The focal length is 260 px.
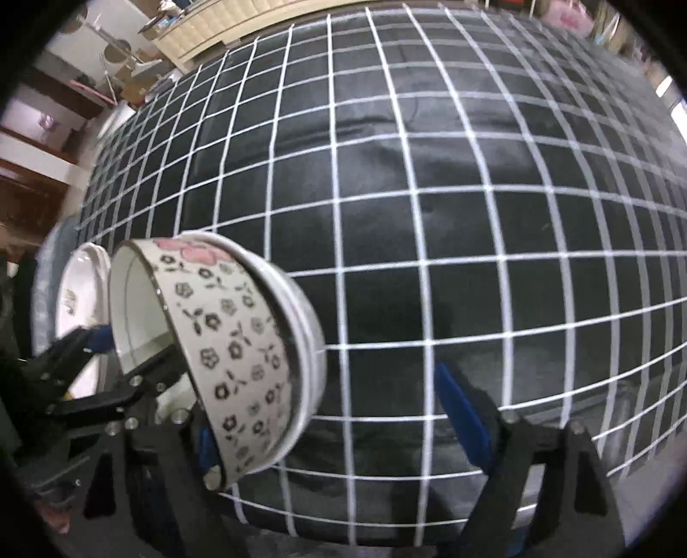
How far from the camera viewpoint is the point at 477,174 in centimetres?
15.3

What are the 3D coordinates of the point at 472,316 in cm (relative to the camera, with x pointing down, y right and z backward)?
(1.6, 7.8, -14.7)

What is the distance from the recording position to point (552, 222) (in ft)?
0.45

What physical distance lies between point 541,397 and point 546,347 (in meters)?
0.03

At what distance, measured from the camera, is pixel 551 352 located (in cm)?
13.1

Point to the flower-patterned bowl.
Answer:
(232, 343)

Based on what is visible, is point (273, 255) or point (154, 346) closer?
point (154, 346)

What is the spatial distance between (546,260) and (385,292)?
11.6cm

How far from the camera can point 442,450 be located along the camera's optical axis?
0.14 metres

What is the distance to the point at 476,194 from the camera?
6.00 inches

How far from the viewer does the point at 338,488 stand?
0.15 meters

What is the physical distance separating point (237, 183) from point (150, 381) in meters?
0.17

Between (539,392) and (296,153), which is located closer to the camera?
(539,392)

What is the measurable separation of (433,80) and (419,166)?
0.10 m

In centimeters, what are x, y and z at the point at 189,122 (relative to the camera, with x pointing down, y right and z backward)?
(-20.7, -18.9, -23.0)

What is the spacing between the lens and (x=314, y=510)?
0.508ft

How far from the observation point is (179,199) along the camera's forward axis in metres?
0.21

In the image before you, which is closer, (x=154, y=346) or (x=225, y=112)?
(x=154, y=346)
